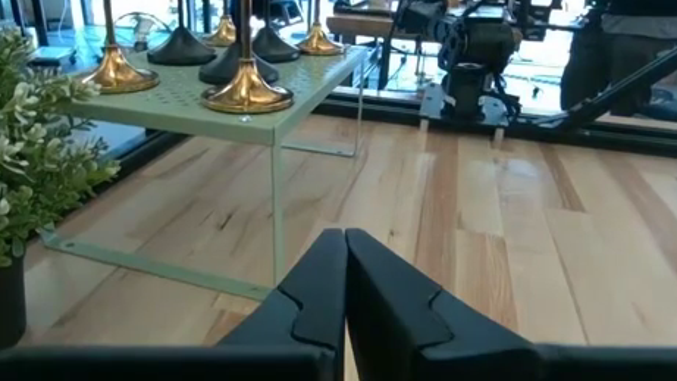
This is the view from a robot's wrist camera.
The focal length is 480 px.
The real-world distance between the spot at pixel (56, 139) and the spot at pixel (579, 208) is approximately 51.3 cm.
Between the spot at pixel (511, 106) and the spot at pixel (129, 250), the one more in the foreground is the spot at pixel (129, 250).
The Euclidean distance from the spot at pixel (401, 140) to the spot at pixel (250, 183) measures 25.6 cm.
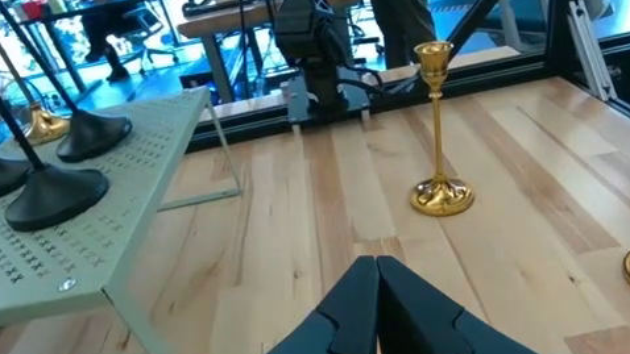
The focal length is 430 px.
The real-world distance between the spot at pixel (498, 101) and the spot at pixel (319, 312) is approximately 64.6 cm.
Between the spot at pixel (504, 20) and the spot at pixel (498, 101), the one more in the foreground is the spot at pixel (498, 101).
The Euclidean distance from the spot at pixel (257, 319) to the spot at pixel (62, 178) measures 18.9 cm.
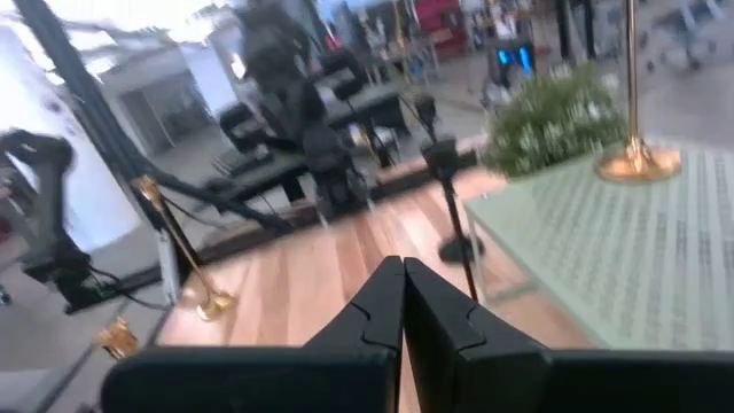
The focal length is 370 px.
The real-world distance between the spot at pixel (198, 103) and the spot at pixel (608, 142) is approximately 464.4 cm.
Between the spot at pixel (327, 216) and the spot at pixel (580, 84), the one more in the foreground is the spot at pixel (580, 84).
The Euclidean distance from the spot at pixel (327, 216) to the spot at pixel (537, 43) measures 488.3 cm.
